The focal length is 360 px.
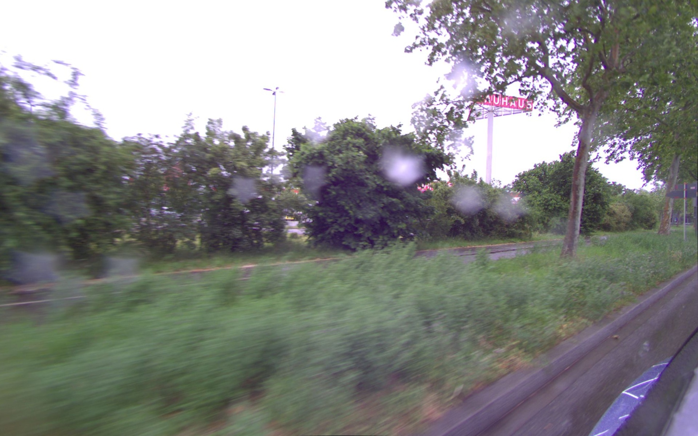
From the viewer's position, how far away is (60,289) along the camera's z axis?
651 centimetres

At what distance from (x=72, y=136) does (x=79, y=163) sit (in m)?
0.53

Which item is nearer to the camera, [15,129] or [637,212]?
[15,129]

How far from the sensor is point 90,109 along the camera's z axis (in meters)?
7.81

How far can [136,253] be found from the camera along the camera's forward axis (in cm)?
923

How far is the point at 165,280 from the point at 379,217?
294 inches

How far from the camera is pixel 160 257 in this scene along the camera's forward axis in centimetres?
971

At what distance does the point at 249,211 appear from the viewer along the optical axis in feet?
36.0

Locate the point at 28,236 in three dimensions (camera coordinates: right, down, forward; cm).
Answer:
(-536, 38, 613)

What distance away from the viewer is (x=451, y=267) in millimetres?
6444

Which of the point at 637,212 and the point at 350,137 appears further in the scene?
the point at 637,212

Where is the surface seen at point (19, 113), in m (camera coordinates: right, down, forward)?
(-6.14, -1.82, 6.82)

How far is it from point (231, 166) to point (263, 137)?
1.68m

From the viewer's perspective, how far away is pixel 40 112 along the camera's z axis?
6833 millimetres

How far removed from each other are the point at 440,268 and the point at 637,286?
145 inches

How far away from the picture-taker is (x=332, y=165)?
12312 millimetres

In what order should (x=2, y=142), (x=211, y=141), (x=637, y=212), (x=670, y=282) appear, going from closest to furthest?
(x=2, y=142), (x=670, y=282), (x=211, y=141), (x=637, y=212)

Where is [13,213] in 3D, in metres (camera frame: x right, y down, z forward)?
(-5.69, 0.00, 6.20)

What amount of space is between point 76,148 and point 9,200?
4.56ft

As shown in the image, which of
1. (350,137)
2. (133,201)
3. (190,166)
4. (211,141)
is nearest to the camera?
(133,201)

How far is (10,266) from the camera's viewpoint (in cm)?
603

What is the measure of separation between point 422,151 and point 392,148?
1938 mm
